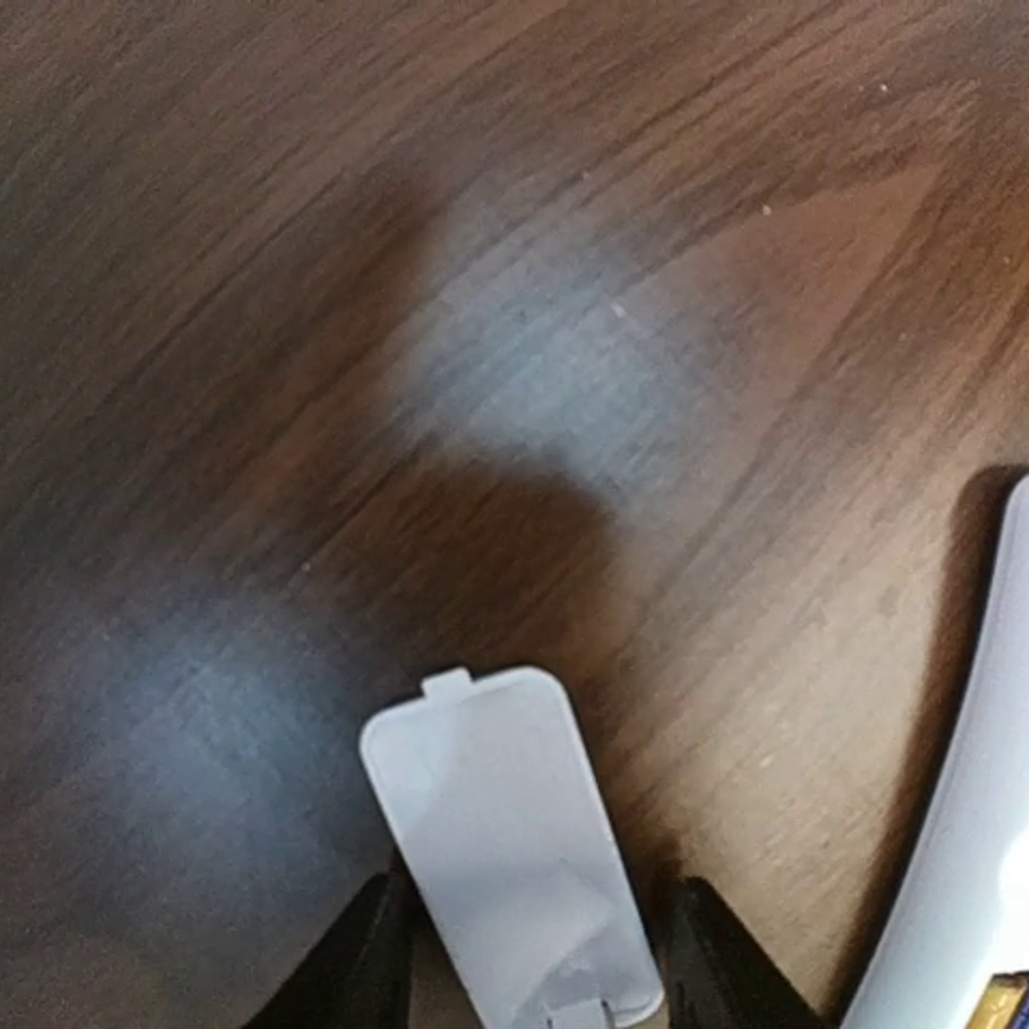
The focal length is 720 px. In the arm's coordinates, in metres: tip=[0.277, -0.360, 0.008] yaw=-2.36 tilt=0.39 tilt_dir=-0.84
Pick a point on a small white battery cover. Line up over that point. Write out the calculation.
Small white battery cover: at (481, 777)
Spot straight below the gripper: (538, 910)
Error right in the picture: about -0.008 m
Error up in the picture: about 0.022 m
Picture right, in the arm's axes = (cos(yaw), sin(yaw)) = (cos(-2.36), sin(-2.36)) = (-0.710, -0.704)
Picture up, in the arm's axes = (-sin(yaw), cos(yaw)) = (0.704, -0.710)
Move = error right * picture right + error up * picture up = -0.008 * (-0.710, -0.704) + 0.022 * (0.704, -0.710) = (0.021, -0.010) m
Target = tip + move = (0.277, -0.360) + (0.021, -0.010) = (0.298, -0.370) m
Distance to move = sqrt(0.021^2 + (-0.010)^2) = 0.023 m
Lined up already (within 0.02 m)? 0.023 >= 0.02, so no
